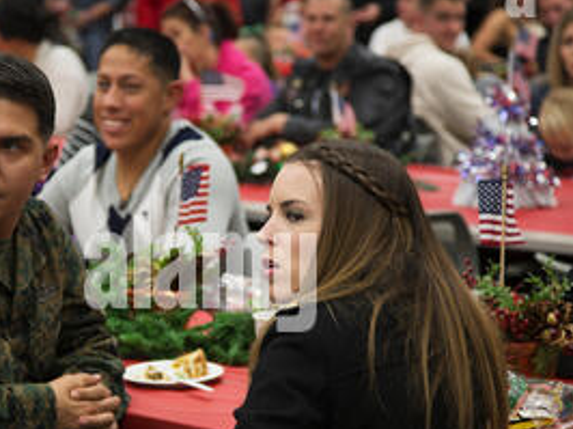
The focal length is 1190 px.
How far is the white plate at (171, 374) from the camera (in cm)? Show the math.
Edge pixels: (124, 371), (223, 375)
Physical span ≈ 23.5 cm
Span in pixels = √((223 - 124)² + (375 - 371)²) = 99 px
Distance from the camera = focal length · physical span / span in pixels = 1190 · 23.5 / 99 = 282.5 cm
